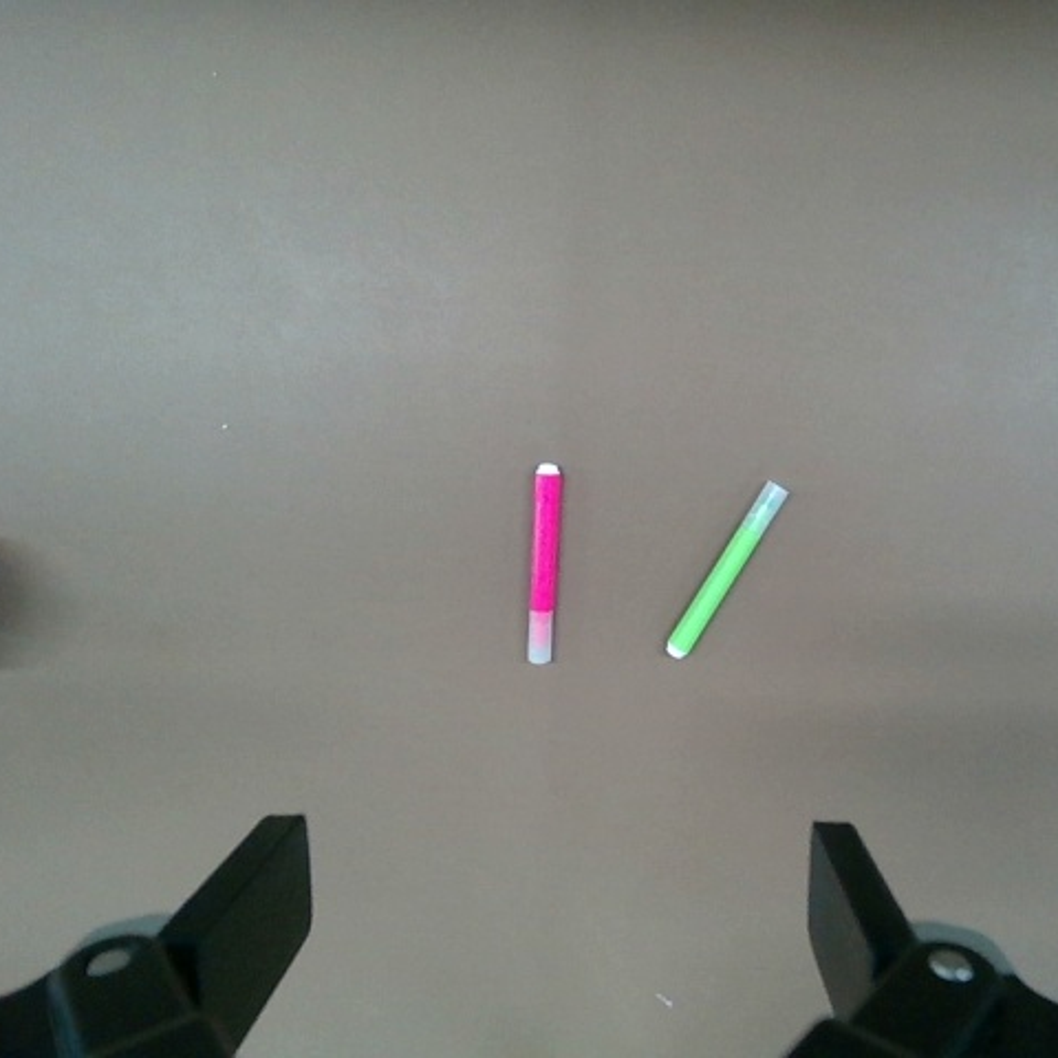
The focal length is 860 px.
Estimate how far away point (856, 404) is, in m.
0.553
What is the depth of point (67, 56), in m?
0.537
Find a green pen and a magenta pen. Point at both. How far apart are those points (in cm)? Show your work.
Green pen: pixel (726, 571), depth ≈ 55.9 cm
Magenta pen: pixel (547, 563), depth ≈ 55.9 cm
Gap in the image plane ≈ 11.7 cm
Depth gap = 55.9 - 55.9 = 0.0 cm
Total distance = sqrt(gap in the image plane^2 + depth gap^2) = sqrt(11.7^2 + 0.0^2) = 11.7 cm
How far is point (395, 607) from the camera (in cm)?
57.8
